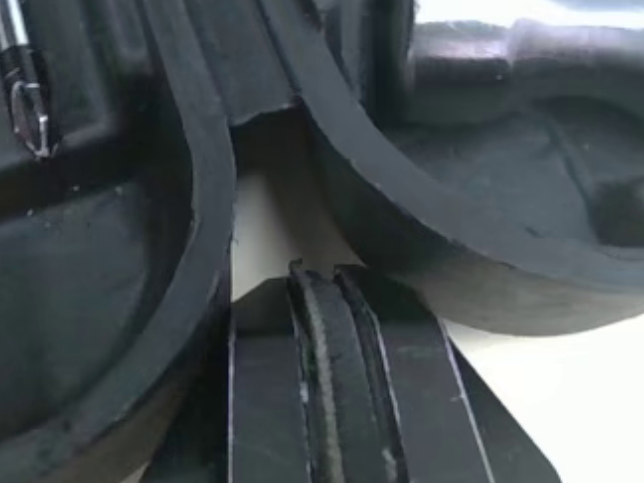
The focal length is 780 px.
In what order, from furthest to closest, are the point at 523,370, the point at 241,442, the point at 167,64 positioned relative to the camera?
the point at 523,370, the point at 167,64, the point at 241,442

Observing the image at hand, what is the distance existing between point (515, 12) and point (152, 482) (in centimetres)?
6.6

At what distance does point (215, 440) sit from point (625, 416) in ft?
0.207

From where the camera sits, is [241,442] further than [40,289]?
No

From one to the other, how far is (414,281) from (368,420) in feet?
0.098

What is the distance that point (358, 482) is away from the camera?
6.1 centimetres

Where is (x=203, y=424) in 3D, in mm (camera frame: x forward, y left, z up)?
(70, 11, -16)

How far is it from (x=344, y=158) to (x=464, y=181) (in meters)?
0.027

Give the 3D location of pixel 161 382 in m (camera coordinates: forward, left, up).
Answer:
(0.069, 0.014, -0.012)

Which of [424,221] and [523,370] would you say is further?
[523,370]

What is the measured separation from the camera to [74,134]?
105 mm

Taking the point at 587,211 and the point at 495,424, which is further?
the point at 587,211

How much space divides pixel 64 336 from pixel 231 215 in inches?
1.48

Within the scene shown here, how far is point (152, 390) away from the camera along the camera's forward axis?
2.68 inches

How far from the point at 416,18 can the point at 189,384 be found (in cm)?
5.2

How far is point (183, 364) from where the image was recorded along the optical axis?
7.0 centimetres

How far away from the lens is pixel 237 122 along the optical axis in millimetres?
91

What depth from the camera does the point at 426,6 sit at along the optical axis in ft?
0.313

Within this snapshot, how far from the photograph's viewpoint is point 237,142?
0.315ft

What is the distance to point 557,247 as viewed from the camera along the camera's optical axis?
0.079 metres

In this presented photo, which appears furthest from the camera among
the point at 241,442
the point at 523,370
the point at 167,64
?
the point at 523,370

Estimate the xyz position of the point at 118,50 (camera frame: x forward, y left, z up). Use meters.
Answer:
(0.098, 0.026, 0.025)

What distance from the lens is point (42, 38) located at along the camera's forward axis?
0.361 ft
